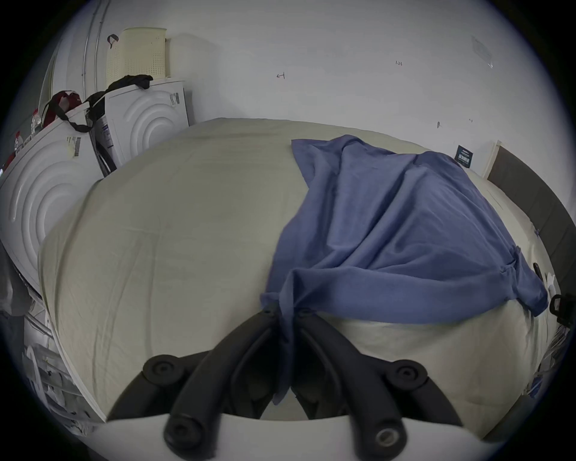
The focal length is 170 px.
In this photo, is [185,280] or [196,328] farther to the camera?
[185,280]

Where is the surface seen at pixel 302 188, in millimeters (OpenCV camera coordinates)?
(21, -65, 250)

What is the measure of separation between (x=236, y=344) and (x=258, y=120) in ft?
3.051

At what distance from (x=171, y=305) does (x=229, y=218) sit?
0.120 metres

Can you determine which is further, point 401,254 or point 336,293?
point 401,254

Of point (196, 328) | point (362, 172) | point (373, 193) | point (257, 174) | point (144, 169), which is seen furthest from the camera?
point (144, 169)

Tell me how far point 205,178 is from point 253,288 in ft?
0.763

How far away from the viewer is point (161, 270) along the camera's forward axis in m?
0.145

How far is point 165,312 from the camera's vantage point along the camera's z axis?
4.53 inches

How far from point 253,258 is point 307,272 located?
0.061 m

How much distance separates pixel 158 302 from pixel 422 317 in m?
0.235

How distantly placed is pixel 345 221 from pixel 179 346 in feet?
0.655

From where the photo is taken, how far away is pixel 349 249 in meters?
0.155

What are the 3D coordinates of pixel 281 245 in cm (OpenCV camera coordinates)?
(-0.7, 1.5, 16.9)

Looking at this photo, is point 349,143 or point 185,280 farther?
point 349,143

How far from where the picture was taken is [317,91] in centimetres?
72.2

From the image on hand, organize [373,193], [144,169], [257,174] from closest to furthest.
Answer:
[373,193], [257,174], [144,169]

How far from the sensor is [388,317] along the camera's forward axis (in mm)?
108

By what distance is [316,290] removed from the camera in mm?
122

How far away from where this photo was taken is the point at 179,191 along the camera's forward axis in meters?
0.247

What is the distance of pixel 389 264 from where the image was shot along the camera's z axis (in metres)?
0.146

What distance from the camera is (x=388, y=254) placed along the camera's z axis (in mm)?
152

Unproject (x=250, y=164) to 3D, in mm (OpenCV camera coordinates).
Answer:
(-75, -132, 311)
